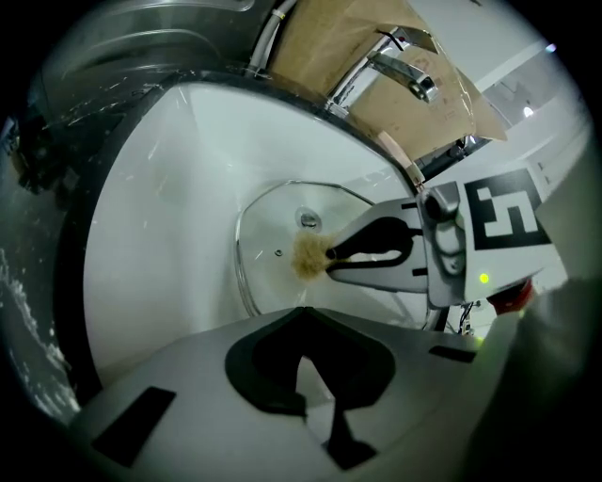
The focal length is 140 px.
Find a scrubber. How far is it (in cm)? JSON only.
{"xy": [306, 257], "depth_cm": 15.0}
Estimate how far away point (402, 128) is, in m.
0.27
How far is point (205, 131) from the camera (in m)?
0.13
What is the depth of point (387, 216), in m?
0.13
